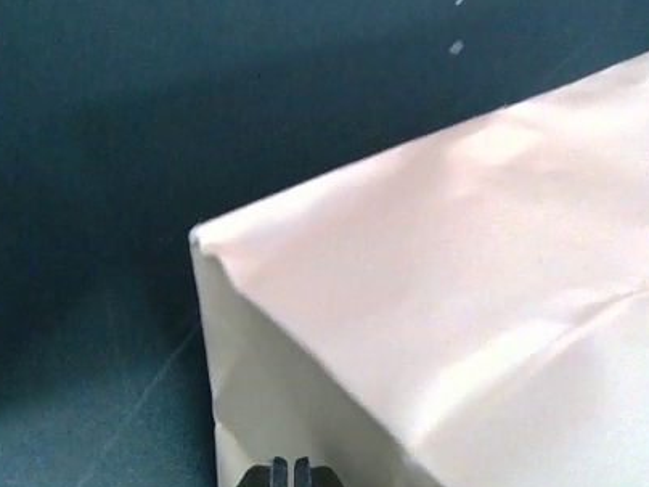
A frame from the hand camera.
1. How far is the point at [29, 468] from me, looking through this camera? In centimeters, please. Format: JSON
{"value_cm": 14.2}
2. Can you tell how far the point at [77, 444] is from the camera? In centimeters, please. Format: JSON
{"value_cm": 14.9}
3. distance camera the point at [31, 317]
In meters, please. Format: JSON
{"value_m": 0.144}
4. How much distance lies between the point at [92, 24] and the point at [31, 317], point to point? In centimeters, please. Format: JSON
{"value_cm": 7.3}
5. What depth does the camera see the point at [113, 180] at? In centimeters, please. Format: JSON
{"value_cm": 15.7}
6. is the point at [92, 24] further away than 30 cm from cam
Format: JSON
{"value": false}
